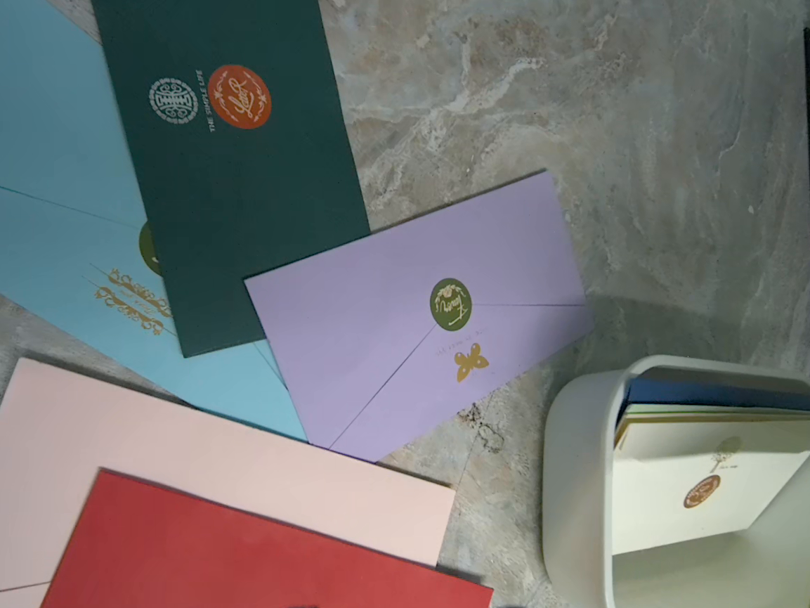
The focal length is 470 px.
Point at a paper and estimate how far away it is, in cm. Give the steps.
Pixel: (407, 320)
Edge pixels: (396, 226), (463, 408)
Size in the image = sqrt((463 - 396)^2 + (408 - 226)^2) = 194 px
True size: about 10.9 cm
Depth = focal length * true size / size in the image = 470 * 10.9 / 194 = 26.4 cm
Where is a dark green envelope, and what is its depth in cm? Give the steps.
Pixel: (205, 4)
Edge pixels: (128, 144), (337, 92)
Size in the image = sqrt((337 - 128)^2 + (144 - 92)^2) = 215 px
True size: about 10.9 cm
Depth = focal length * true size / size in the image = 470 * 10.9 / 215 = 23.8 cm
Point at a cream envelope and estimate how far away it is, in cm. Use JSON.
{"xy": [74, 426], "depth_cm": 20.5}
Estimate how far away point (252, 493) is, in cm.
23.5
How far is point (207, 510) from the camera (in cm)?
22.6
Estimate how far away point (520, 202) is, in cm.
31.5
